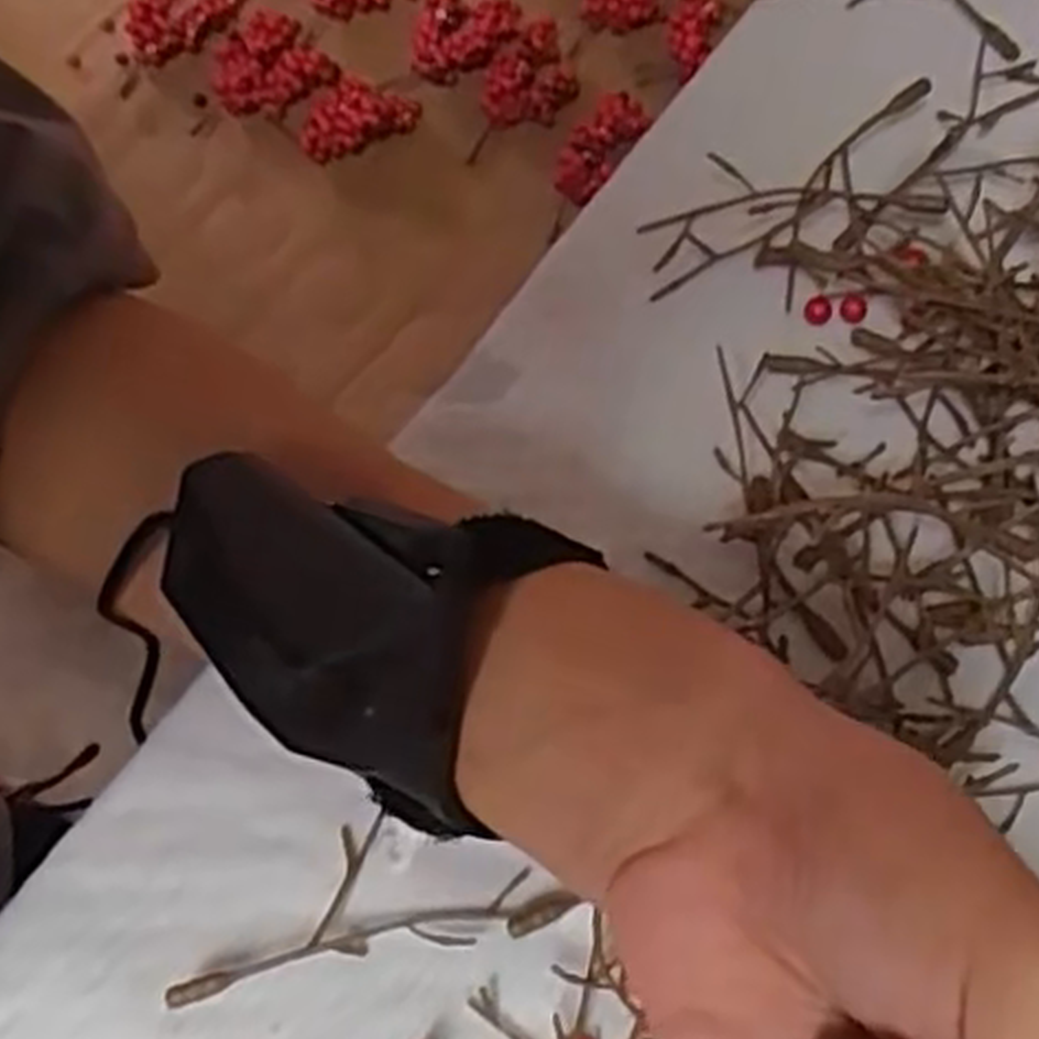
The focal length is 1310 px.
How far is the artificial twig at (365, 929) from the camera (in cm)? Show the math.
Edges: (168, 986), (577, 900)
Actual size ≈ 9.4 cm
Size in pixels = √((577 − 168)² + (986 − 900)²) = 418 px
Distance from the camera = focal length × actual size ÷ size in pixels = 1310 × 9.4 ÷ 418 = 29.5 cm
